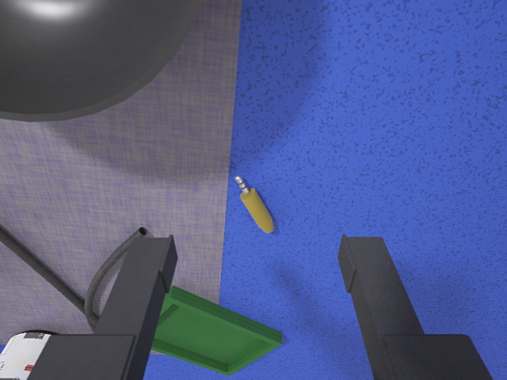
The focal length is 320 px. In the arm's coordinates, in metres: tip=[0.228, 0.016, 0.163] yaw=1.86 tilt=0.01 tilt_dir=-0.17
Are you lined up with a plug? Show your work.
Plug: pixel (255, 207)
Spot straight below the gripper: (257, 149)
Offset right in the image ≈ 0.000 m
Offset up in the image ≈ -0.033 m
Image right, in the arm's axes = (cos(yaw), sin(yaw)) = (cos(1.86), sin(1.86)) = (-0.285, 0.958)
Image up, in the arm's axes = (-sin(yaw), cos(yaw)) = (-0.958, -0.285)
Move = offset right * image right + offset up * image up = 0.000 * (-0.285, 0.958) + (-0.033) * (-0.958, -0.285) = (0.032, 0.009) m
New position = tip + move = (0.228, 0.016) + (0.032, 0.009) = (0.260, 0.025) m
Distance to move = sqrt(0.032^2 + 0.009^2) = 0.033 m
Lined up (within 0.02 m)? 0.033 >= 0.02, so no
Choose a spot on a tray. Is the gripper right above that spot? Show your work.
Tray: pixel (210, 335)
Spot straight below the gripper: (257, 149)
Offset right in the image ≈ -0.042 m
Offset up in the image ≈ -0.191 m
Image right, in the arm's axes = (cos(yaw), sin(yaw)) = (cos(1.86), sin(1.86)) = (-0.285, 0.958)
Image up, in the arm's axes = (-sin(yaw), cos(yaw)) = (-0.958, -0.285)
Move = offset right * image right + offset up * image up = -0.042 * (-0.285, 0.958) + (-0.191) * (-0.958, -0.285) = (0.195, 0.014) m
New position = tip + move = (0.228, 0.016) + (0.195, 0.014) = (0.423, 0.030) m
Distance to move = sqrt(0.195^2 + 0.014^2) = 0.196 m
Lined up (within 0.02 m)? 0.196 >= 0.02, so no
